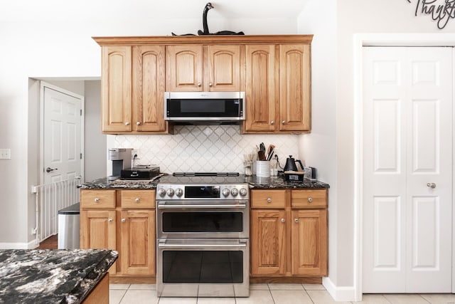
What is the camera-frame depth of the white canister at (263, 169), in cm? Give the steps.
Opposite edges: (262, 160), (262, 177)
True size across the line of sight ≈ 18.5 cm
Size in the image = 177 − 160 = 17 px
Focal length ≈ 260 px
Depth = focal length × true size ÷ size in the image = 260 × 18.5 ÷ 17 = 282.9 cm
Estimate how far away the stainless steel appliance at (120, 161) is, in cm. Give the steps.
Opposite edges: (118, 148), (118, 178)
True size across the line of sight ≈ 33.1 cm
Size in the image = 178 − 148 = 30 px
Depth = focal length × true size ÷ size in the image = 260 × 33.1 ÷ 30 = 286.9 cm
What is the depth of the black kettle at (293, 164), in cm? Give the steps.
Opposite edges: (283, 168), (304, 168)
True size across the line of sight ≈ 21.8 cm
Size in the image = 304 − 283 = 21 px
Depth = focal length × true size ÷ size in the image = 260 × 21.8 ÷ 21 = 269.9 cm
